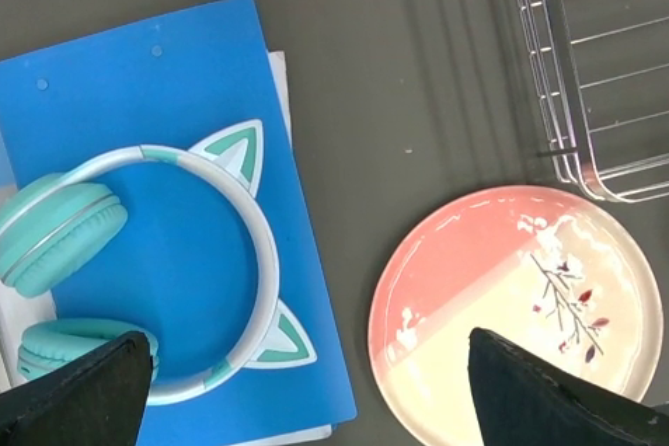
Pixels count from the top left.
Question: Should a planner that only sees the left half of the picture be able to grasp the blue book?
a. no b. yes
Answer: b

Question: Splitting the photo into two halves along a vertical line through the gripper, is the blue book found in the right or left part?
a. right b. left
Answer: b

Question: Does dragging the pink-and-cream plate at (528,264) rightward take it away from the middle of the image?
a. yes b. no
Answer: a

